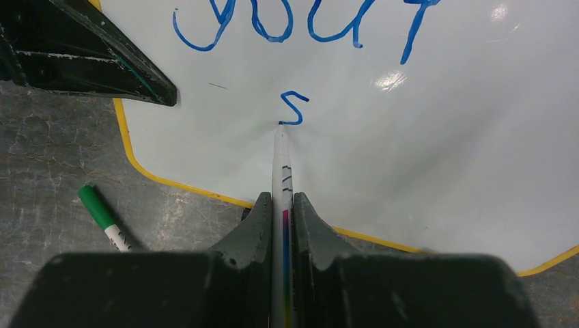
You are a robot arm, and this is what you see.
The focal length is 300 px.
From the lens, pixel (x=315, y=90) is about 16.6 cm away.
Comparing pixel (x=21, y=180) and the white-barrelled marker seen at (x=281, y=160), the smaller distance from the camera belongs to the white-barrelled marker seen at (x=281, y=160).
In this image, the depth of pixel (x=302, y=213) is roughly 11.0 cm.
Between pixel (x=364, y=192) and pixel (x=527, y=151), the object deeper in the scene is pixel (x=364, y=192).
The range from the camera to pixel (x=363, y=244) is 27.1 cm.
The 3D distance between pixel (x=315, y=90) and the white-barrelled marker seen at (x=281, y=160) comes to 4.6 cm.
